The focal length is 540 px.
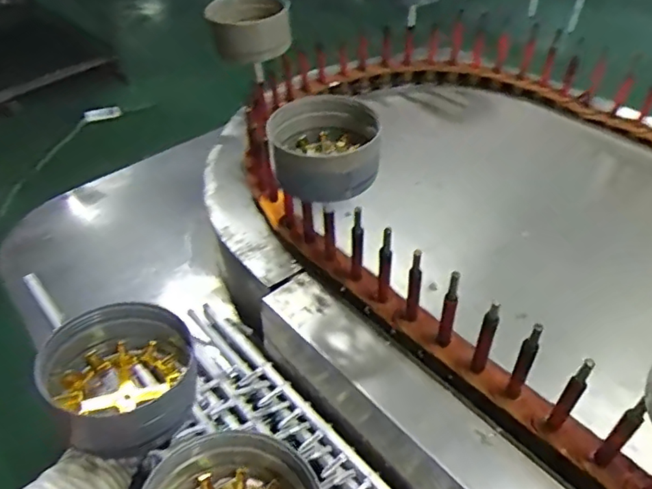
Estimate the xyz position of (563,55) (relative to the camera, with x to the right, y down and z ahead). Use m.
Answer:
(0.493, -0.392, 1.117)

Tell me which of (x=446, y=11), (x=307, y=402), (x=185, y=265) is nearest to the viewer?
(x=307, y=402)

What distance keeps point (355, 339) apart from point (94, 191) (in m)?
0.76

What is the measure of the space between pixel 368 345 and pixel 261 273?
9.31 inches

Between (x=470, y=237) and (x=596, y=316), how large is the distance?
1.062 ft

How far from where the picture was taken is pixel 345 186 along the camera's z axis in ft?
2.15

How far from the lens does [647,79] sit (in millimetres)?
1027

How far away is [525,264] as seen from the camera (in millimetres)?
1246

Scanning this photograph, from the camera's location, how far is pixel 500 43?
46.46 inches

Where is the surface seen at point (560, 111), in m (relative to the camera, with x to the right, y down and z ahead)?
(0.501, -0.283, 1.149)

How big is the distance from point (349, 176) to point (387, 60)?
0.75m

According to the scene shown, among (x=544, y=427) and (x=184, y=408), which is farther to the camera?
(x=544, y=427)

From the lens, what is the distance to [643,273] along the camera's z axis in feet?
3.63

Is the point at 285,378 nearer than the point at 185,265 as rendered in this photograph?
Yes

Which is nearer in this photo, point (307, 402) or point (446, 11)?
point (307, 402)

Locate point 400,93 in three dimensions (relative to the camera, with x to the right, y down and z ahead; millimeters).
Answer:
(180, -363, 1291)

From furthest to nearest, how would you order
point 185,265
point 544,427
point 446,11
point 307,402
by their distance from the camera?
1. point 446,11
2. point 185,265
3. point 307,402
4. point 544,427

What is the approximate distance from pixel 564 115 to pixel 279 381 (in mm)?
823

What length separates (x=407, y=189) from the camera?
4.379ft

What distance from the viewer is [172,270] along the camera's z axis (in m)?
1.10

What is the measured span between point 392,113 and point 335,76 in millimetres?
162

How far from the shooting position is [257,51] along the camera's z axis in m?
0.91

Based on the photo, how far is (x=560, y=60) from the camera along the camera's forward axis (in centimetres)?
112.2
